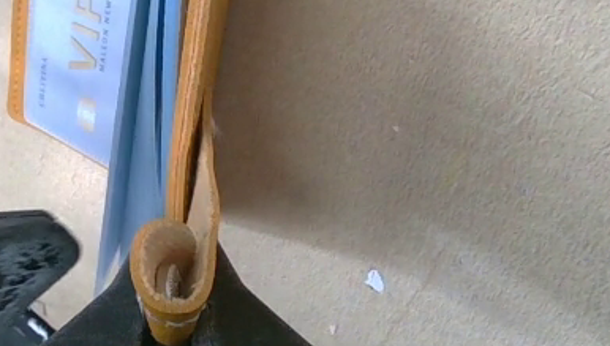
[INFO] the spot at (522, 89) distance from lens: 147 mm
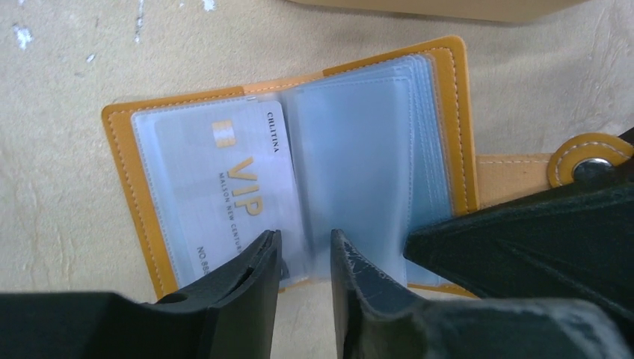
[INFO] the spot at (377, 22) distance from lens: 159 mm
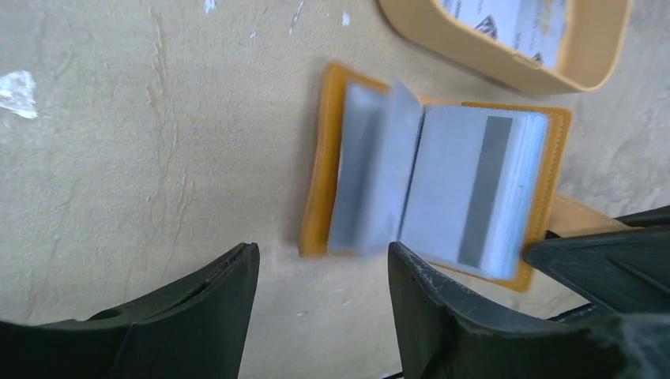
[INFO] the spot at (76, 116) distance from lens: 137 mm
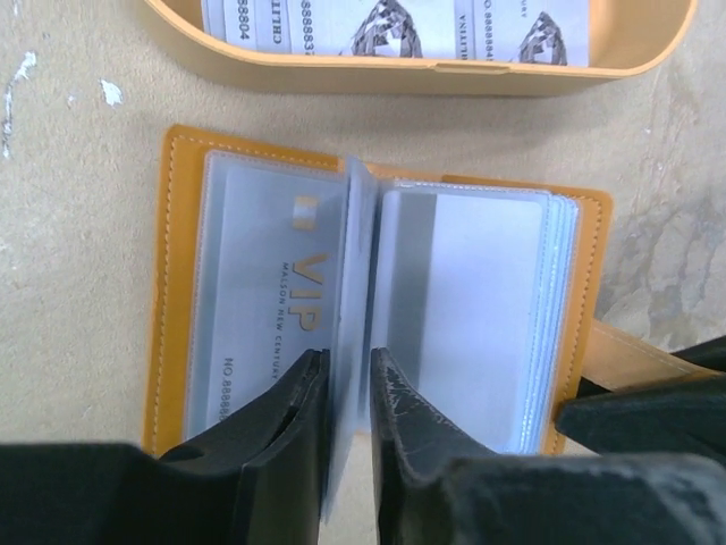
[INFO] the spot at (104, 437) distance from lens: 160 mm
